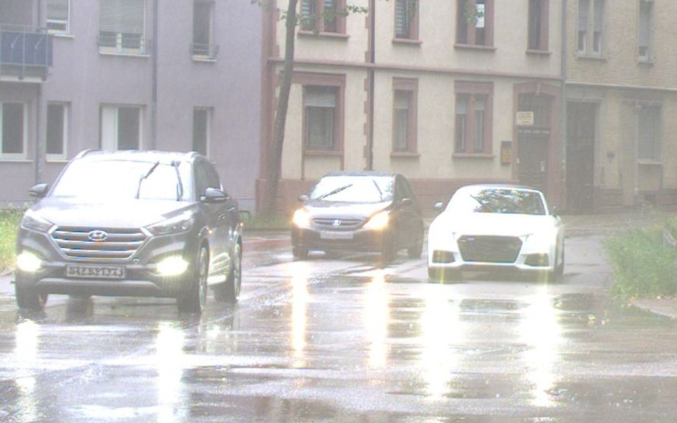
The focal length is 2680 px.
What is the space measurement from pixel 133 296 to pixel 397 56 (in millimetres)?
51462

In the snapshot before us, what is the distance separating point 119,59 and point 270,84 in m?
6.45

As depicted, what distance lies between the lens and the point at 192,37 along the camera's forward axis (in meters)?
69.7

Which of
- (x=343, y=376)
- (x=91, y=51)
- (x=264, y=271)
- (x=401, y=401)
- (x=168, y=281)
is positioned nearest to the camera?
(x=401, y=401)

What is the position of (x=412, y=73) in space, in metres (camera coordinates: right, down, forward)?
(2.17, -4.00, 78.30)

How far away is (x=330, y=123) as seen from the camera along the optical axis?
74726 millimetres

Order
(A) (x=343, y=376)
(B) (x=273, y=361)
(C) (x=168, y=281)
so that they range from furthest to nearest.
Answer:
(C) (x=168, y=281), (B) (x=273, y=361), (A) (x=343, y=376)

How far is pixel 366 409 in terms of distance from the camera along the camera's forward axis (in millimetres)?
15069

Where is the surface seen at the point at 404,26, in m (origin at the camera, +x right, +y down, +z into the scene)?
(1.90, -5.32, 77.80)

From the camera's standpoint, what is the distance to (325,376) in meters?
17.5

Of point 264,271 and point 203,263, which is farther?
point 264,271

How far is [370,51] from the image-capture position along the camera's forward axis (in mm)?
76177

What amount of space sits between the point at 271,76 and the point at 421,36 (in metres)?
7.29

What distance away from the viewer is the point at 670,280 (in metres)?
32.6

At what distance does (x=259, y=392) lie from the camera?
16428 millimetres

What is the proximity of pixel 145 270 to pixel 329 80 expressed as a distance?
48398mm

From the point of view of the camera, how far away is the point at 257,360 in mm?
18692

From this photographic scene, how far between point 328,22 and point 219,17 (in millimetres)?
3794

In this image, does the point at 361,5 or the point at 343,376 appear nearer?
the point at 343,376

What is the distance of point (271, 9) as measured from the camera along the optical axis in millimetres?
72488

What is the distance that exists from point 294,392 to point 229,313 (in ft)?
35.3

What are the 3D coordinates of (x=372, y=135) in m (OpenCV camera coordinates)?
(0.95, -2.14, 76.32)
